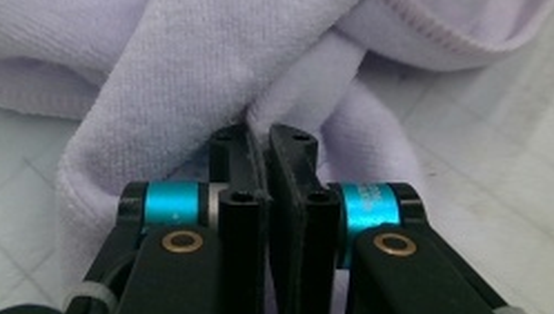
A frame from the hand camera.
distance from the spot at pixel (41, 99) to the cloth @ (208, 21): 6.6 centimeters
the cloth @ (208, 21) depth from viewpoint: 9.4 centimeters
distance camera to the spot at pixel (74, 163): 9.7 centimeters
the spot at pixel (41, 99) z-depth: 13.1 centimeters
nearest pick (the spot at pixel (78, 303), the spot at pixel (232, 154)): the spot at pixel (78, 303)
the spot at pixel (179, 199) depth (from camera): 8.4 centimeters
